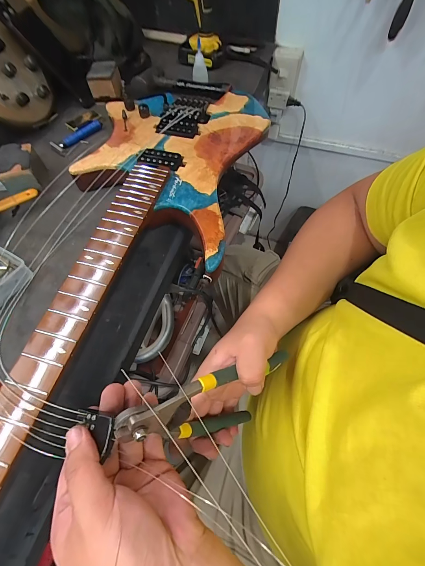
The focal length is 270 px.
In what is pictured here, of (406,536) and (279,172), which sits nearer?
(406,536)

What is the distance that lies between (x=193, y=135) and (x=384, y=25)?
556 millimetres

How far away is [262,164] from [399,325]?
92.6 cm

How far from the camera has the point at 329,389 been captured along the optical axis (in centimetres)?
25.8

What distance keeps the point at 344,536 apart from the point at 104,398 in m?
0.205

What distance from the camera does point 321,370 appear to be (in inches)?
11.07

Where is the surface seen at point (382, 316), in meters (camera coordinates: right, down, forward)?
(0.148, 0.030, 0.238)

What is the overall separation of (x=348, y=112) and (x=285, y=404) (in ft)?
2.678

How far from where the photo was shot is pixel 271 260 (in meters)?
0.604

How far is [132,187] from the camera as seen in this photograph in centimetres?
39.2

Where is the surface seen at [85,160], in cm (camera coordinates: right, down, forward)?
(-20.0, -19.4, 43.3)

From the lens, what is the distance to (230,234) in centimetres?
93.8

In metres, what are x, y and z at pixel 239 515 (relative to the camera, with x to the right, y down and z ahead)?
(0.037, 0.321, 0.375)

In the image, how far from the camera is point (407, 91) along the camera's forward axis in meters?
0.682

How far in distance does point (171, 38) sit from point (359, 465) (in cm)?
98.9

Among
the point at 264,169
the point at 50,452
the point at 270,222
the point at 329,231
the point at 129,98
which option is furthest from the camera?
the point at 270,222

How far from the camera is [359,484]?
19.2 cm

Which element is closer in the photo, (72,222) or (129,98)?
(72,222)

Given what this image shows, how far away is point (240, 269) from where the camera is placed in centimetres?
60.8

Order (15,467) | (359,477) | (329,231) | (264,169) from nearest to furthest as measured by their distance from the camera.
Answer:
(359,477), (15,467), (329,231), (264,169)

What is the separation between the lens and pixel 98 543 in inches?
6.61

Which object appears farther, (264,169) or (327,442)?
(264,169)

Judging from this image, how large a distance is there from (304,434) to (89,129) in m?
0.621
